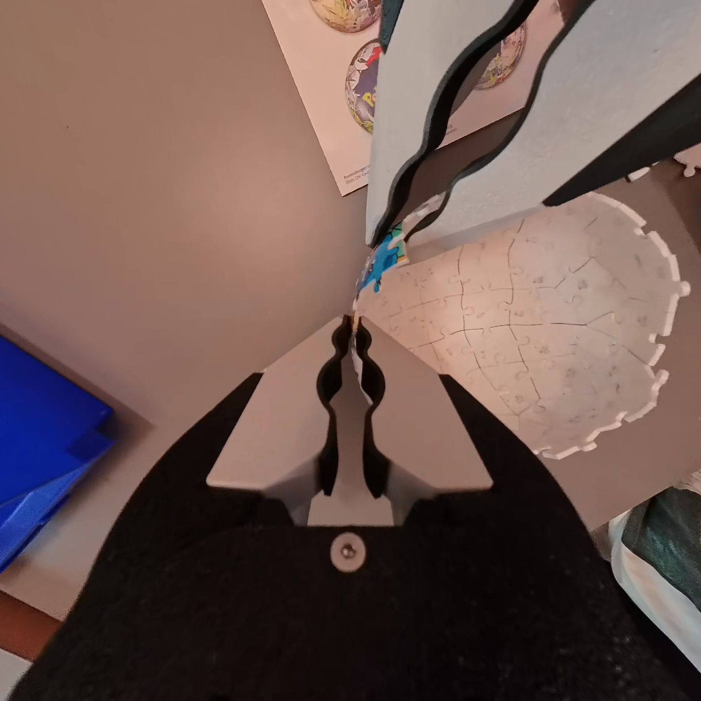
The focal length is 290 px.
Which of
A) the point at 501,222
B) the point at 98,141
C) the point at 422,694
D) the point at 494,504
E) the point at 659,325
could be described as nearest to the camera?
the point at 422,694

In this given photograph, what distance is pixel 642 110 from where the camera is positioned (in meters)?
0.064

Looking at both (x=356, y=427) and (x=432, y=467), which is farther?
(x=356, y=427)

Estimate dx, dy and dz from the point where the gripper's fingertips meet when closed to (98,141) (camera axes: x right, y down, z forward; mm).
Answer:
(-141, -103, 12)

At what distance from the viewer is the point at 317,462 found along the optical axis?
69 millimetres

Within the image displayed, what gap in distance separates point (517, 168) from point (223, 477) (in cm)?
10.9

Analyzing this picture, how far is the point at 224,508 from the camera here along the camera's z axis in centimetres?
6.0

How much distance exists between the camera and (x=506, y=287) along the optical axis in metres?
0.176

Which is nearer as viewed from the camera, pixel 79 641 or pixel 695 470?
pixel 79 641

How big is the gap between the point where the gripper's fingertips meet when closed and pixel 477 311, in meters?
0.090

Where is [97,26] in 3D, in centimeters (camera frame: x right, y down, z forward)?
(-12.9, -16.5, 15.0)

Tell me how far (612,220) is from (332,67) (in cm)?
16.0

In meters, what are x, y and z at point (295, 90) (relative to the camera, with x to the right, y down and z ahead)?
(-0.031, -0.144, 0.163)

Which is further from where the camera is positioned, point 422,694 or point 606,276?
point 606,276

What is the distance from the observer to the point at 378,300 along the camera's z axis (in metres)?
0.167

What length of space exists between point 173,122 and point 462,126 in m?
0.165

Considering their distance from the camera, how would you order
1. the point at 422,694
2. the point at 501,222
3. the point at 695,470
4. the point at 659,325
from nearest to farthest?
the point at 422,694
the point at 501,222
the point at 659,325
the point at 695,470

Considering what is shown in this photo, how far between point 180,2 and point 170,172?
0.078 meters

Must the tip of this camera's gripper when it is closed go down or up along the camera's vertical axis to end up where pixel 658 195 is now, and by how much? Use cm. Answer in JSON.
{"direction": "up", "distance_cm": 8.6}

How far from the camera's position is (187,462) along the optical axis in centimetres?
6.9

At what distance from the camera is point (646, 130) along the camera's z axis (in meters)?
0.065

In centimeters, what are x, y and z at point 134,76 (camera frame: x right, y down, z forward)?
(-11.5, -14.6, 15.7)

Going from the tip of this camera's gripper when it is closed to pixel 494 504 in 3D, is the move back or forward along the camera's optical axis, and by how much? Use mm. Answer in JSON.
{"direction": "back", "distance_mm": 92}

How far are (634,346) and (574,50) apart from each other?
11.6 centimetres

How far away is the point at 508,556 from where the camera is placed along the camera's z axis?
0.051 m

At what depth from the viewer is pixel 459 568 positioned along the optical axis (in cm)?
4.8

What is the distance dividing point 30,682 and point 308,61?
23.5 cm
